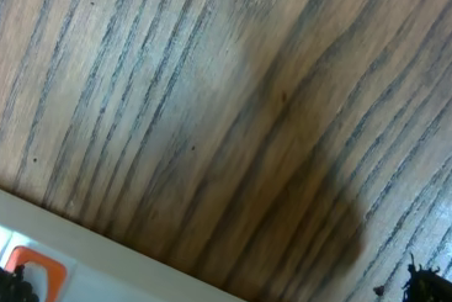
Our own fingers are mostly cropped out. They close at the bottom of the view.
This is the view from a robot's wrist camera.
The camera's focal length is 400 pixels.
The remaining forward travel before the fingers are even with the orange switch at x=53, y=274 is 1 centimetre.
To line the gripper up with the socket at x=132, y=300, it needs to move 2 centimetres to the left.
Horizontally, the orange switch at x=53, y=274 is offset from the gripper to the left.
